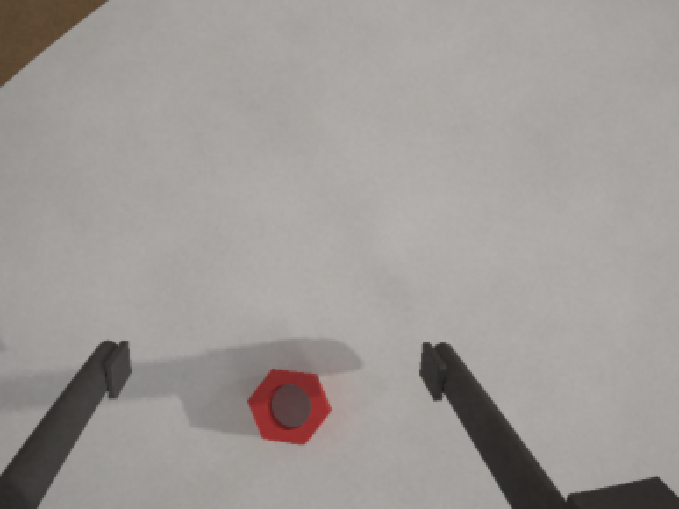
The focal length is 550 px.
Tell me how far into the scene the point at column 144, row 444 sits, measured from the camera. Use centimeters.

About 15.1 cm

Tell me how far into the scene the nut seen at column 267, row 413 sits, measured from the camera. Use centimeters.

About 14.3 cm

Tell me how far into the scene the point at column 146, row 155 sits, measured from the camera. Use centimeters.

About 17.2 cm

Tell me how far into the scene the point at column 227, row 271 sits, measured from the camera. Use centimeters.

About 16.1 cm

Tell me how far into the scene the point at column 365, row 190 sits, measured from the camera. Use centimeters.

About 16.4 cm

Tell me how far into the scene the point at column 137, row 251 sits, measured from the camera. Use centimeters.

About 16.4 cm

